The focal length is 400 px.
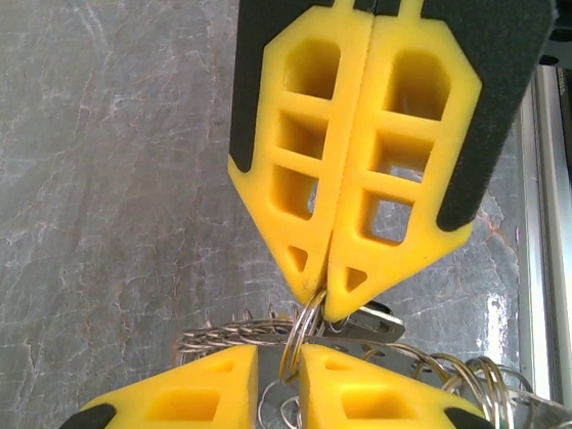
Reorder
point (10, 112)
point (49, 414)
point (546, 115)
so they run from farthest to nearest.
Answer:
1. point (10, 112)
2. point (546, 115)
3. point (49, 414)

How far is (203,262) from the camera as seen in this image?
0.266 meters

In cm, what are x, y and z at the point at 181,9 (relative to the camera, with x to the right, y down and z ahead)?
(-11.3, -22.2, 43.0)

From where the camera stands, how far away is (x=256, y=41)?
0.084 meters

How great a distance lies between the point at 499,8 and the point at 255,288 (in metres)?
0.213

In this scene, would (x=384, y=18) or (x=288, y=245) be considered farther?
(x=288, y=245)

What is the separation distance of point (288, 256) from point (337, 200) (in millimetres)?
19

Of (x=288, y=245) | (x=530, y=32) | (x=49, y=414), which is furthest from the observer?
(x=49, y=414)

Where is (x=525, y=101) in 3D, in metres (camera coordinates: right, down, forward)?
(0.193, -0.091, 0.329)

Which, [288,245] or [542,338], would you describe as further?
[542,338]

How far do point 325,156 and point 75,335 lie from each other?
23.0 centimetres

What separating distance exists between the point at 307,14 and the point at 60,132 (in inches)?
13.05

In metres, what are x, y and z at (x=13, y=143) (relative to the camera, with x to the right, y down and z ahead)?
(-0.236, -0.061, 0.337)

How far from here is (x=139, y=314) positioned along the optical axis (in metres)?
0.249

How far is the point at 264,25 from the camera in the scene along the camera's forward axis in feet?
0.271

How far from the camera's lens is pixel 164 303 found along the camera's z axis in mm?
253

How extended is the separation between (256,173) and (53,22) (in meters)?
0.472

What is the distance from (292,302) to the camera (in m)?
0.249

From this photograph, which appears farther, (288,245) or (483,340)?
(483,340)

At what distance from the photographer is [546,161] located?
29.5 cm

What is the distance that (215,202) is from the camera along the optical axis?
29.2 centimetres

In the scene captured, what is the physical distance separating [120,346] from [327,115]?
21.6 cm

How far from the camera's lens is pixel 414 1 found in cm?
7.0
